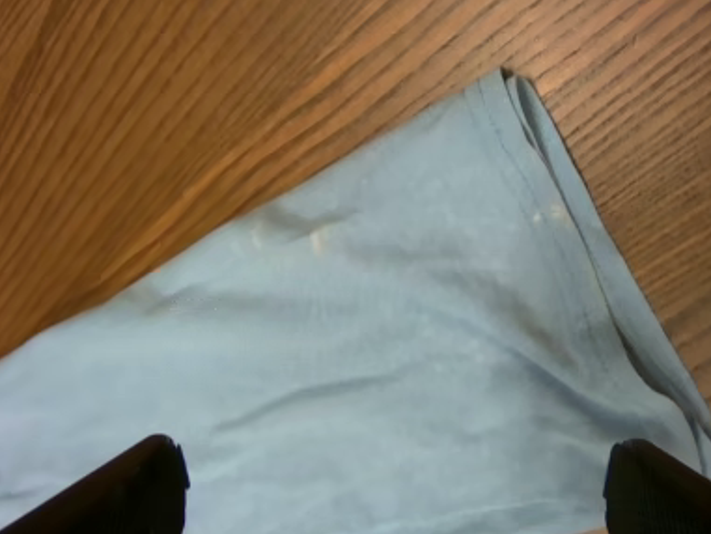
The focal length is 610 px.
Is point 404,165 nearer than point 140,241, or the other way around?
point 404,165

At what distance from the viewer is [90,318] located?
33.5cm

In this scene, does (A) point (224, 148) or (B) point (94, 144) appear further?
(B) point (94, 144)

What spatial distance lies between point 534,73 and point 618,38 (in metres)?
0.031

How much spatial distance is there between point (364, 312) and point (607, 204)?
0.109 m

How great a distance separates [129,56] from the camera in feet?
0.954

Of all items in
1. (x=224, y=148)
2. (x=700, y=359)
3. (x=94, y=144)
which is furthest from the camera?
(x=94, y=144)

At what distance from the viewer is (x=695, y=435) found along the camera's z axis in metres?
0.219

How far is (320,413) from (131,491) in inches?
8.32

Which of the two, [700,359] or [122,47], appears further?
[122,47]

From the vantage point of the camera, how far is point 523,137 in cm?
21.5

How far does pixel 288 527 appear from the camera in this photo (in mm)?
310

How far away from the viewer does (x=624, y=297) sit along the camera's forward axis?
22.0 cm

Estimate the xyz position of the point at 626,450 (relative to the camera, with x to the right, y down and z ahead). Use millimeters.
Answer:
(40, 27, 88)

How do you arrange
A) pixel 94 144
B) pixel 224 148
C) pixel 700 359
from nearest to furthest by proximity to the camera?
pixel 700 359 < pixel 224 148 < pixel 94 144

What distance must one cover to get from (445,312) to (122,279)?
176mm

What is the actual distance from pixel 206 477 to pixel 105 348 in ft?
0.288

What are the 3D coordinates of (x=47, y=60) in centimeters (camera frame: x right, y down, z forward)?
(-15.5, -10.5, 31.3)

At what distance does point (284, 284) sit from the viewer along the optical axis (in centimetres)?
27.7

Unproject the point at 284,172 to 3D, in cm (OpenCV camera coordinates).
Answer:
(-3.1, -4.2, 27.0)

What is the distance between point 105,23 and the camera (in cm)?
29.3

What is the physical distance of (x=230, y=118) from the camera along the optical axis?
0.904 feet

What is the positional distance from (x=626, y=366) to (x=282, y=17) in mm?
197
